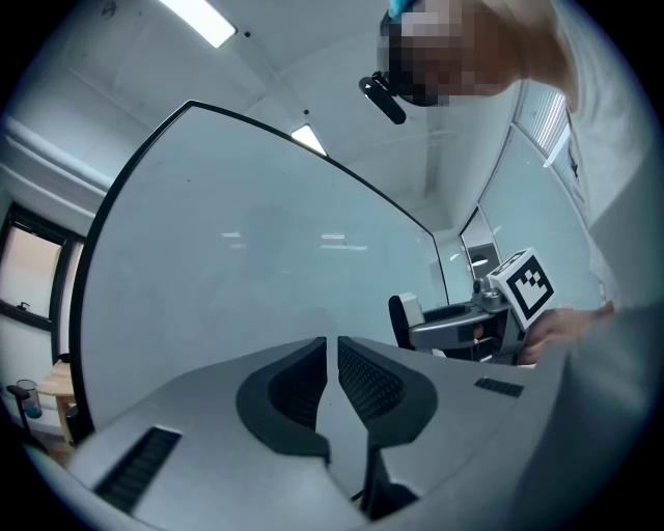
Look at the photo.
From where the camera is, is the board at (x=240, y=271) the more distant one compared to the spot at (x=368, y=312)?
a: No b: Yes
a

What's nearer the camera in this picture, the spot at (x=381, y=314) or the spot at (x=215, y=172)?
a: the spot at (x=215, y=172) b: the spot at (x=381, y=314)
a

Depth reading at the spot at (x=214, y=154)?
a: 0.29 m b: 0.20 m c: 0.13 m d: 0.43 m
b

